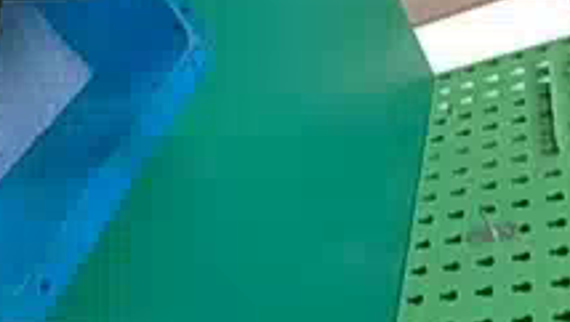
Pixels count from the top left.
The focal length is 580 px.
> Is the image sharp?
No, blurry and low-resolution
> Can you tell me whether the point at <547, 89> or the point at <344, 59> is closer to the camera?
point at <344, 59>
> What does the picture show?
A blue bin with something pale inside sits on a smooth green surface beside a lighter green panel full of holes.
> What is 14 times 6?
14 times 6 is 84.
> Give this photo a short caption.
Blue bin beside a green pegboard
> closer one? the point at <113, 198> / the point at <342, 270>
point at <113, 198>
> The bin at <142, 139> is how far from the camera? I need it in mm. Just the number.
329
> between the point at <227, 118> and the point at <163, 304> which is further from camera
point at <227, 118>
